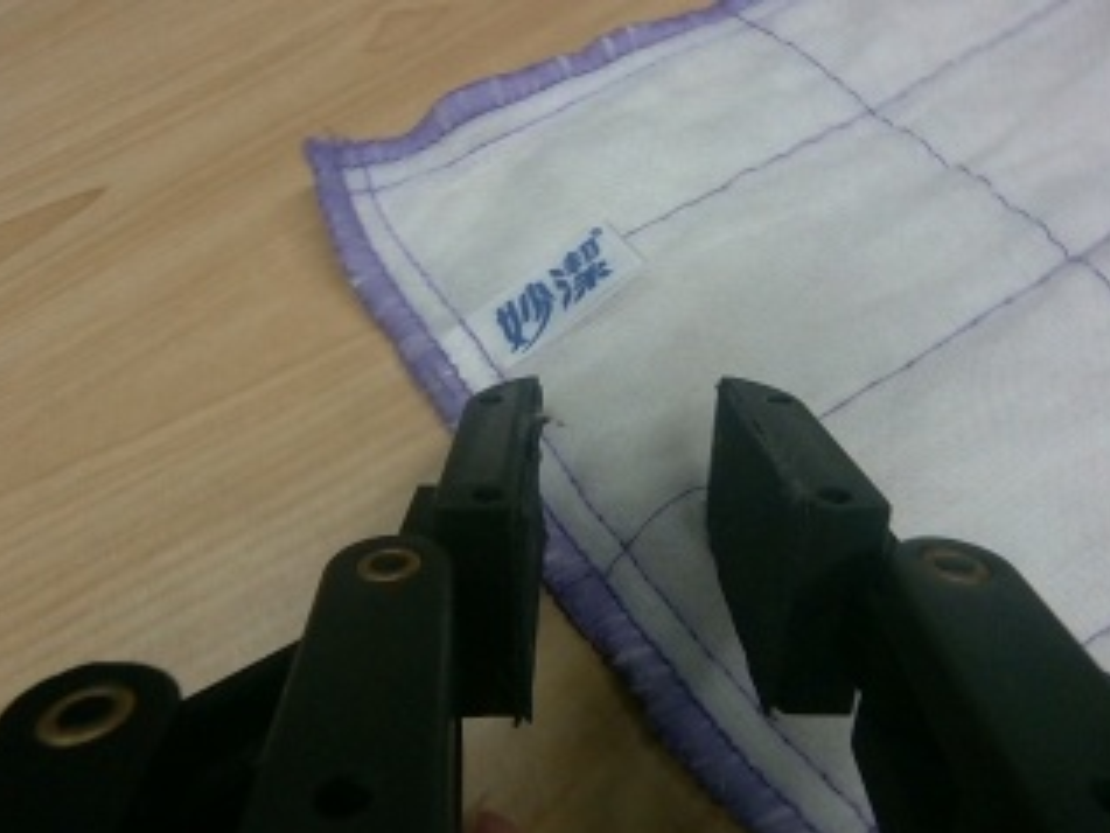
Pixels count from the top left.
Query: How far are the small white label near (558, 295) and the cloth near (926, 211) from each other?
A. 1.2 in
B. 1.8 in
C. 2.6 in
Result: C.
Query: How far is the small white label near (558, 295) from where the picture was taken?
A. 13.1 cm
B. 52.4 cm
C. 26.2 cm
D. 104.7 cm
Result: A.
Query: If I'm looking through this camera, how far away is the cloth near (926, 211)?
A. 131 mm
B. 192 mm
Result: A.
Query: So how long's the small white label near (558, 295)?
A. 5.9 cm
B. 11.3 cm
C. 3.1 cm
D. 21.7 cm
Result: C.
